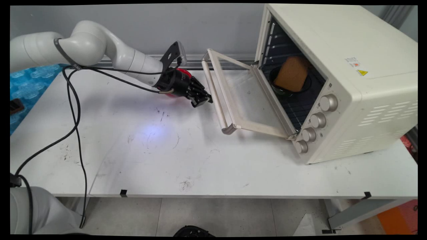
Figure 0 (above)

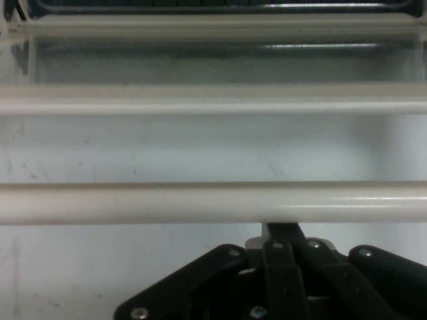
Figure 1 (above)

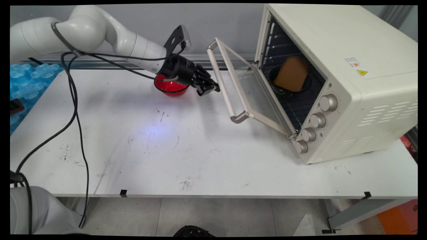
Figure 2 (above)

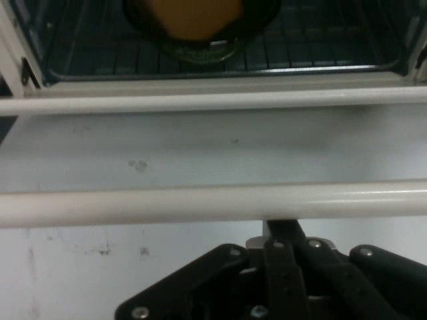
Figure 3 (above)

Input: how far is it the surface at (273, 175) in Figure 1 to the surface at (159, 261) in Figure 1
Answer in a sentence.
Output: A straight line from the surface at (273, 175) in Figure 1 to the surface at (159, 261) in Figure 1 would be 11.1cm long.
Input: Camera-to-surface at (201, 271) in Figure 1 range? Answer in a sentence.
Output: From where the picture was taken, the surface at (201, 271) in Figure 1 is about 11.9cm away.
